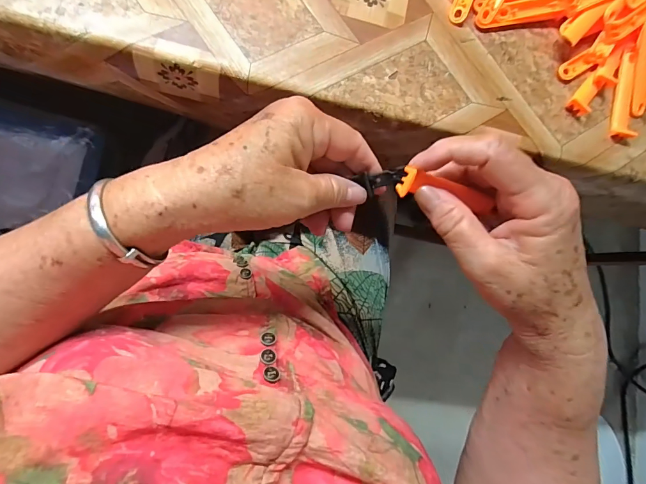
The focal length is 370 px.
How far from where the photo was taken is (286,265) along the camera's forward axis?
410 millimetres

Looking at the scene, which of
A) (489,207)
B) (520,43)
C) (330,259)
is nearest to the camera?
(489,207)

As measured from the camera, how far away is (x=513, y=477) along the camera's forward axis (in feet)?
0.873

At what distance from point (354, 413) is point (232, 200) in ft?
0.536

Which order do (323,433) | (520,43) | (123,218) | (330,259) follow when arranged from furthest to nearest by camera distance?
(330,259), (520,43), (323,433), (123,218)

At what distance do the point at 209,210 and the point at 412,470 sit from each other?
0.657 feet

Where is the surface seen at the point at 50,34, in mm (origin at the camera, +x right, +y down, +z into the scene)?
(-195, -149, 241)

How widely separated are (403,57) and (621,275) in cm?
148.1

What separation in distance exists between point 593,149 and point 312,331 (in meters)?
0.292

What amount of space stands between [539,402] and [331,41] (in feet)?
0.947

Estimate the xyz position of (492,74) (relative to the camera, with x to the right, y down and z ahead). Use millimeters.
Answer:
(146, -146, 310)

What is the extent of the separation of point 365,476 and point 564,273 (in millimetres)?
146

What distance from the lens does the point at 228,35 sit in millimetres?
263

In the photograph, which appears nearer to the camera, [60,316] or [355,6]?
[60,316]

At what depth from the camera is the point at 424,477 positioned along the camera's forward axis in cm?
24.5

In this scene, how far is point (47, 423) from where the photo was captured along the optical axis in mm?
157

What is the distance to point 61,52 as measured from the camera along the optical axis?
25.5cm

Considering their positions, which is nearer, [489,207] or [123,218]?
[123,218]

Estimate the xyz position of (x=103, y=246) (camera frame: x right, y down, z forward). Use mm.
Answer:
(-109, 1, 178)

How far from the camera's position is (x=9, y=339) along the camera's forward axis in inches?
7.26

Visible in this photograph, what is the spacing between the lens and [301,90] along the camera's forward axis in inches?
10.74

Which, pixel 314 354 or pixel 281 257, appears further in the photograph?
pixel 281 257

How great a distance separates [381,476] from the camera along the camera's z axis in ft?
0.664
